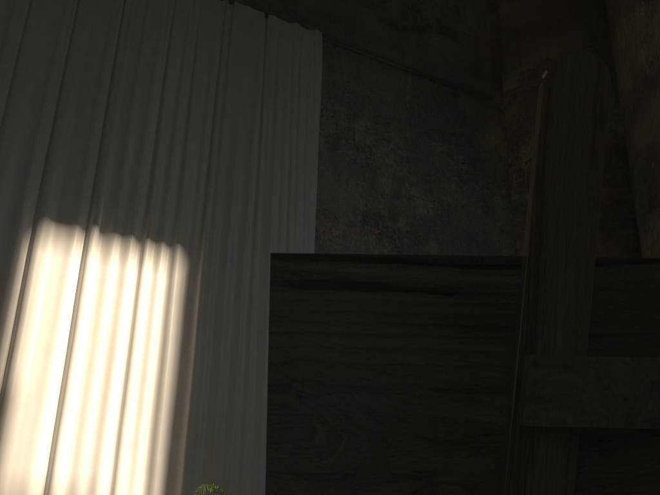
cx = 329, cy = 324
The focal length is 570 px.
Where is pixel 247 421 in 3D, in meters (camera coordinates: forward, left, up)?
(7.16, 1.04, -1.23)

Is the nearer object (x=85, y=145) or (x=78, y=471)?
(x=78, y=471)

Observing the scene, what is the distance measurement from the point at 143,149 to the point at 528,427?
313 inches

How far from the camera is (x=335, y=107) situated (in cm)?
931

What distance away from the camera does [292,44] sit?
9072 millimetres

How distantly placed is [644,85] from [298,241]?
5467 millimetres

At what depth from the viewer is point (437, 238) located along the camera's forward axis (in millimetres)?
9511

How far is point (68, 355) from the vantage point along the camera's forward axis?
6539 mm

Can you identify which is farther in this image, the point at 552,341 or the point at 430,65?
the point at 430,65

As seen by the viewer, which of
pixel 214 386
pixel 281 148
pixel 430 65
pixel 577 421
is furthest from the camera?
pixel 430 65

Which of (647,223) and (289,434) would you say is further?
(647,223)

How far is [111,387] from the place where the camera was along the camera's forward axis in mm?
6613

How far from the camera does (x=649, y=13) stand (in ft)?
26.6

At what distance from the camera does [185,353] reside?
7.11 metres

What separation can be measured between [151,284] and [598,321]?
7.19 metres

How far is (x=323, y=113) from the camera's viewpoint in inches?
361

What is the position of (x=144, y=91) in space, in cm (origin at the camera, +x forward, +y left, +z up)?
(776, 255, 319)

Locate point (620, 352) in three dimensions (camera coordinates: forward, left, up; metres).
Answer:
(0.40, -0.20, -0.02)

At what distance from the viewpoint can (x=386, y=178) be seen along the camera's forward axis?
9.37 metres

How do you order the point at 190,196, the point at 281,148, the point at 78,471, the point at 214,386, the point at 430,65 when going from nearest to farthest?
the point at 78,471 < the point at 214,386 < the point at 190,196 < the point at 281,148 < the point at 430,65

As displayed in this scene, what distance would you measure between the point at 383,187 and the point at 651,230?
13.1 ft

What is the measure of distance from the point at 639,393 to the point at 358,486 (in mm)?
199

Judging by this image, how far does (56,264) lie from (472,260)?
7.20 m
